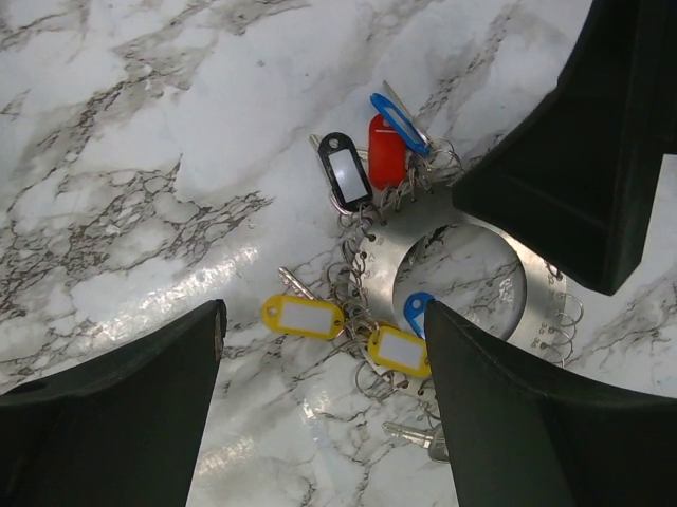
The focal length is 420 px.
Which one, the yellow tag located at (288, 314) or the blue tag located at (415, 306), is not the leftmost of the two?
the blue tag
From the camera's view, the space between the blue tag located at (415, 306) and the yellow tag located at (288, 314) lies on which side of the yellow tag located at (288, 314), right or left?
right
